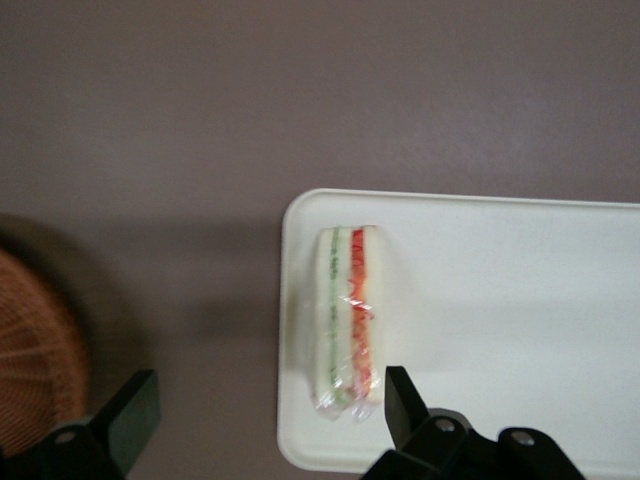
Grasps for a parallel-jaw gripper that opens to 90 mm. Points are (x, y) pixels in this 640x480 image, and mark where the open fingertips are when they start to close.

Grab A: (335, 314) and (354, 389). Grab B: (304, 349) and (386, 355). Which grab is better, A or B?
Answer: B

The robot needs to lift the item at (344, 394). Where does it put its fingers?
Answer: [[302, 313], [392, 319]]

